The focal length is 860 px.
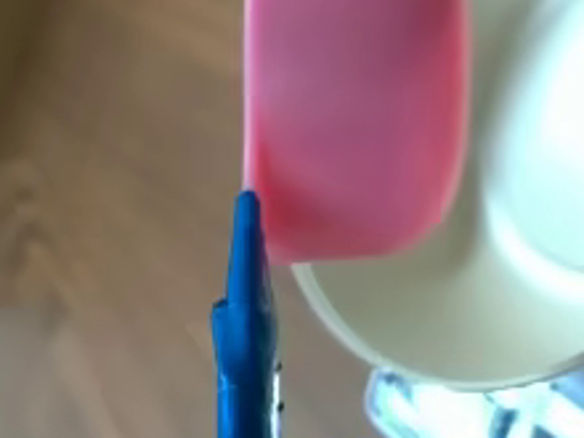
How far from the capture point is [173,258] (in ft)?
1.821

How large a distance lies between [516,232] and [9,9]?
2.474 ft

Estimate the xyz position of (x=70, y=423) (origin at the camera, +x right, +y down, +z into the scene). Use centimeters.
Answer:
(-16.8, 15.4, 65.0)

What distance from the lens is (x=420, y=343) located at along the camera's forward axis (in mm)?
242

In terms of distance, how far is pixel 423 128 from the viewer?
0.132 meters

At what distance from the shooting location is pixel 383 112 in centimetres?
13.0

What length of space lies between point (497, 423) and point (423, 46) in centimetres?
20.1

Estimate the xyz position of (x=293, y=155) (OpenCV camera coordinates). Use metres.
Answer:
(0.000, -0.010, 0.130)

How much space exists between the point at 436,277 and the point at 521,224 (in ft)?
0.113

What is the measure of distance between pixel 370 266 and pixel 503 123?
0.233ft

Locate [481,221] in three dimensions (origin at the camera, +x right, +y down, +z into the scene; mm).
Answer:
(64, 1, 293)

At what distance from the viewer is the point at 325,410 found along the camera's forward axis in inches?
16.03

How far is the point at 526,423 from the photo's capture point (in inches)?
11.37

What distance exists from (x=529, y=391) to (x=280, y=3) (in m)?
0.201

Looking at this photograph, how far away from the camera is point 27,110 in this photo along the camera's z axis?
2.839 feet

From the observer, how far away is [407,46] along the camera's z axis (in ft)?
0.423

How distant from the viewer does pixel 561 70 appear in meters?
0.280

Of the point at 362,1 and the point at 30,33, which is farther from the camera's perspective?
the point at 30,33

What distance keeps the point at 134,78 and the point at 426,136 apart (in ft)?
1.819
